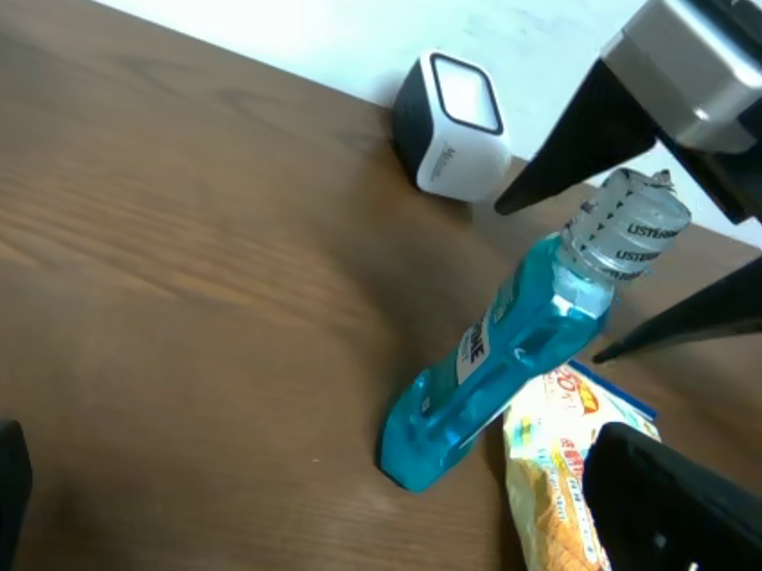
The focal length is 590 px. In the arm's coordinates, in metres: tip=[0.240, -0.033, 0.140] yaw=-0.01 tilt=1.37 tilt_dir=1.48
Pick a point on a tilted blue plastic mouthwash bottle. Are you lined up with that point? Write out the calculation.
Tilted blue plastic mouthwash bottle: at (495, 358)
Spot straight below the gripper: below the picture
Offset right in the picture ≈ 0.110 m
Offset up in the picture ≈ 0.105 m
Picture right, in the arm's axes = (cos(yaw), sin(yaw)) = (cos(-0.01), sin(-0.01)) = (1.000, -0.010)
Picture up, in the arm's axes = (-sin(yaw), cos(yaw)) = (0.010, 1.000)
Move = offset right * picture right + offset up * picture up = 0.110 * (1.000, -0.010) + 0.105 * (0.010, 1.000) = (0.111, 0.104) m
Goal = tip + move = (0.240, -0.033) + (0.111, 0.104) = (0.351, 0.071) m
Distance to move = sqrt(0.111^2 + 0.104^2) = 0.152 m
Lined up (within 0.02 m)? 0.152 >= 0.02, so no
